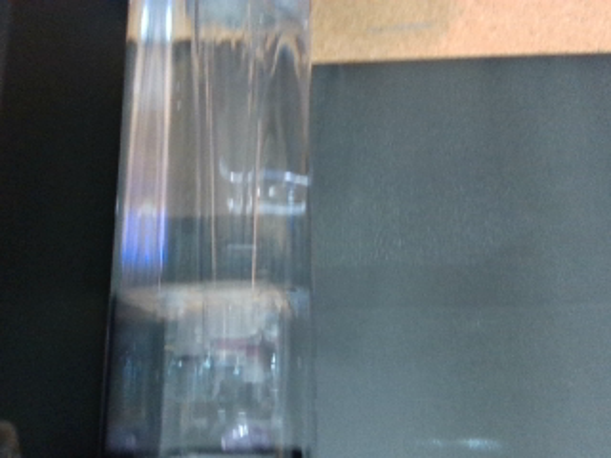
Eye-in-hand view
point (535, 111) distance from lens ... 0.450 m
point (503, 119) distance from lens ... 0.449 m
point (409, 235) distance from lens ... 0.427 m
point (566, 107) distance from lens ... 0.451 m
point (340, 432) distance from lens ... 0.393 m
